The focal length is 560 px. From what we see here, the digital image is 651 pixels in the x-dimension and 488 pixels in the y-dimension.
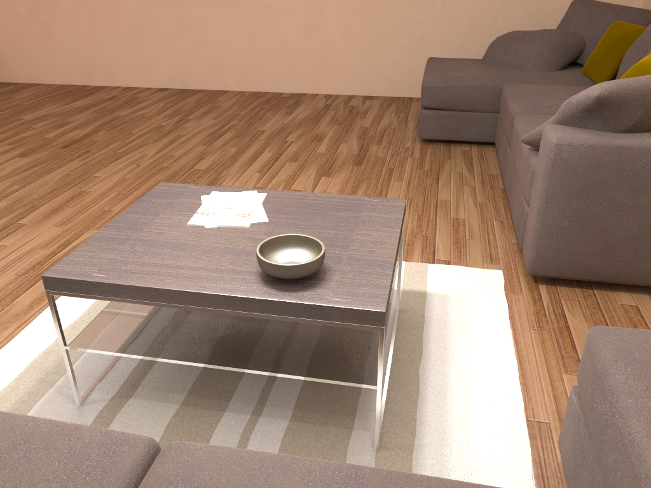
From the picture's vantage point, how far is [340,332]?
2.02m

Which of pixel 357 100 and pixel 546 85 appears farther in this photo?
pixel 357 100

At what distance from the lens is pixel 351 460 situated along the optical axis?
183 cm

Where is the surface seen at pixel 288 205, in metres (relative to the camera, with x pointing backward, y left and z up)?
(-2.31, 0.15, 0.16)

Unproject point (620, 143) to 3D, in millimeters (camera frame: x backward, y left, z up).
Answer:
(-2419, -1267, 430)

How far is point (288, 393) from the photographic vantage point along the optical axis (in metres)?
2.12

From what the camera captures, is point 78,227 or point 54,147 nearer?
point 78,227

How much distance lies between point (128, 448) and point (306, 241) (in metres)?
0.90

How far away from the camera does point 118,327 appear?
6.73 ft

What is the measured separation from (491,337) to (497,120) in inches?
109

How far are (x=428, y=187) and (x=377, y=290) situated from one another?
2427 millimetres

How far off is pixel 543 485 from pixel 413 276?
1.29m

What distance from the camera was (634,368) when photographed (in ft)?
4.63

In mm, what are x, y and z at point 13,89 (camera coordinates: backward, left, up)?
(-7096, 3933, 1948)

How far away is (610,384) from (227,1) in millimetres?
6245

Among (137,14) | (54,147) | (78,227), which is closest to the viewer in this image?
(78,227)

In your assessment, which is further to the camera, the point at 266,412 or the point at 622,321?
the point at 622,321

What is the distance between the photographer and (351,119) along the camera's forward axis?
224 inches

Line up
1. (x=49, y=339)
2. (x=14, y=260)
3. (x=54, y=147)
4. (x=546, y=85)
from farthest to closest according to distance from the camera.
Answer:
(x=54, y=147) → (x=546, y=85) → (x=14, y=260) → (x=49, y=339)

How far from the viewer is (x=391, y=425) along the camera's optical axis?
197 centimetres

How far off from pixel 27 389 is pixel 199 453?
1310 mm

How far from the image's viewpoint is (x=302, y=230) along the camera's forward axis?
2.10 meters

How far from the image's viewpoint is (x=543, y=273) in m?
2.75
